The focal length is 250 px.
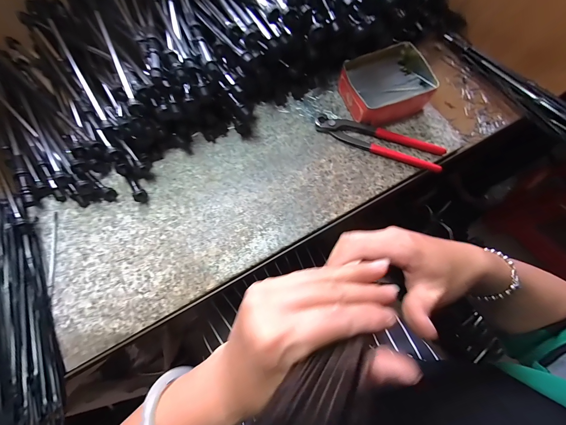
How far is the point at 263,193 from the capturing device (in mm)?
372

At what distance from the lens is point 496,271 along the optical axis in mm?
226

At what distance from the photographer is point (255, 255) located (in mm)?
344

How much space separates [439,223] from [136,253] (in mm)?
972

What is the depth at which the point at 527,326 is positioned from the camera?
10.71 inches

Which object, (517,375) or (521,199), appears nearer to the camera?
(517,375)

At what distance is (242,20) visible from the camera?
34.1cm

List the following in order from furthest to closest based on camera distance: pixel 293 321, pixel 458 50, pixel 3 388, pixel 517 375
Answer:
pixel 458 50, pixel 3 388, pixel 517 375, pixel 293 321

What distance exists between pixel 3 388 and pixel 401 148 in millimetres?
594

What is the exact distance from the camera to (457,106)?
434mm

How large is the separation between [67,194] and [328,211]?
38.3 centimetres

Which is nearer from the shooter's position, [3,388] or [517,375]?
[517,375]

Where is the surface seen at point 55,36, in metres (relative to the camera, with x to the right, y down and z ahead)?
(-0.352, -0.272, 0.389)

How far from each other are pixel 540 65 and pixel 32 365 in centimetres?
85.1

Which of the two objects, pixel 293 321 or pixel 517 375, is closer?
pixel 293 321

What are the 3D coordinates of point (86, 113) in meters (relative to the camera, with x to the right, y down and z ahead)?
(-0.286, -0.144, 0.366)

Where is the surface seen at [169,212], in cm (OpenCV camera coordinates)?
(-16.6, 0.0, 36.7)

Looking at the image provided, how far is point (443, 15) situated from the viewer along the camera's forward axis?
1.471ft

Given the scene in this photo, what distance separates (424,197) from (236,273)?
2.724 ft

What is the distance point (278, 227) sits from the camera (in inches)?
14.04

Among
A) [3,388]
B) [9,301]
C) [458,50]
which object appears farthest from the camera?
[458,50]

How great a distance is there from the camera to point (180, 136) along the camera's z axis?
1.230 feet

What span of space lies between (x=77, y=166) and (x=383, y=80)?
0.467 metres
